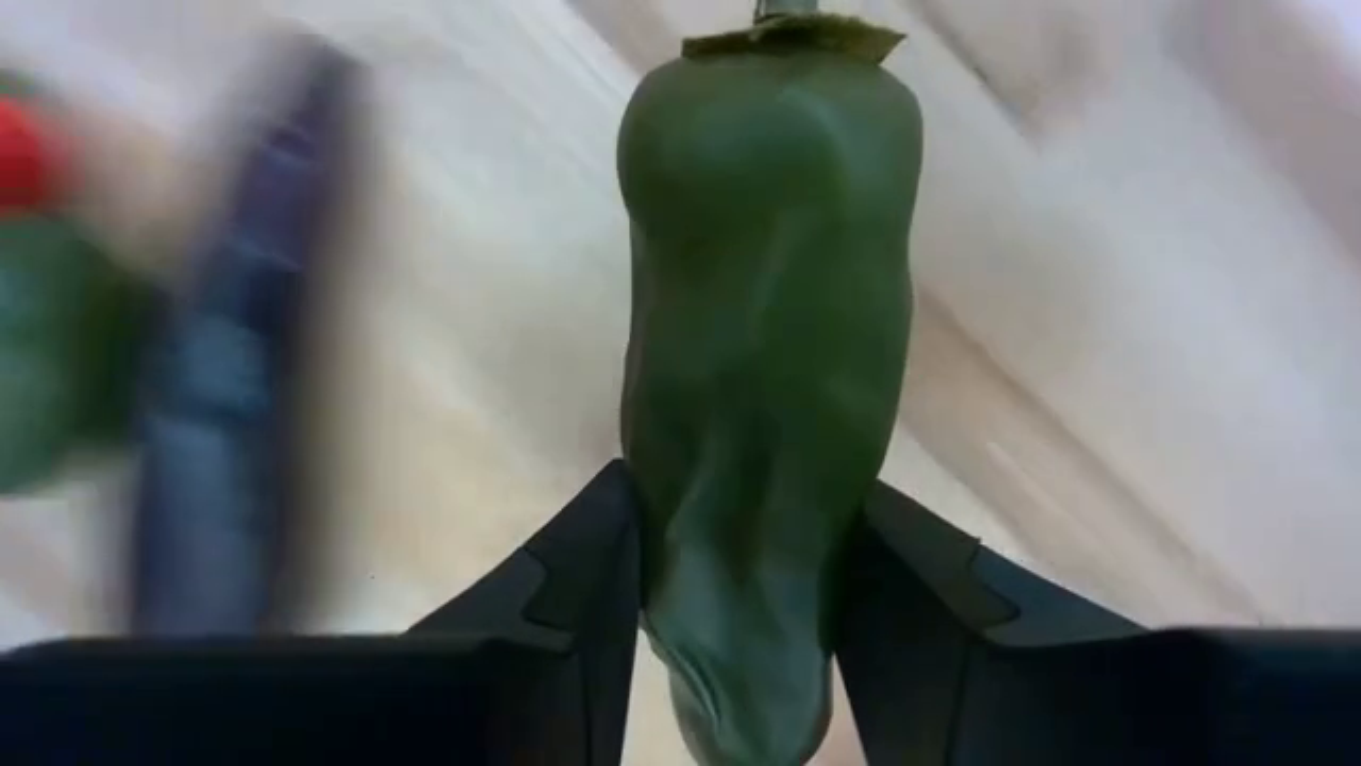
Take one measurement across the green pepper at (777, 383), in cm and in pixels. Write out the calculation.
Physical span ≈ 3.4 cm
Opposite edges: (624, 383), (900, 383)
Span in the image = 900 - 624 = 276 px
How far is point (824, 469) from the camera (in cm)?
8.3
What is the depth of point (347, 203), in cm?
16.3
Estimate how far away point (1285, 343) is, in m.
0.132
